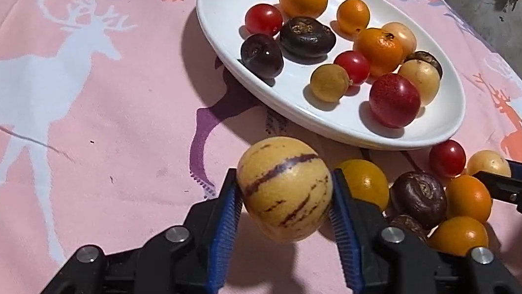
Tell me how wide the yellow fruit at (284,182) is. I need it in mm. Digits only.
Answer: 32
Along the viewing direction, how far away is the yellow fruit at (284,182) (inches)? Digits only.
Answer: 3.8
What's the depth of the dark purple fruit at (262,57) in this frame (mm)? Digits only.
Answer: 192
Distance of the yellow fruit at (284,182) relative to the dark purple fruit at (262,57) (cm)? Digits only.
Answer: 11.1
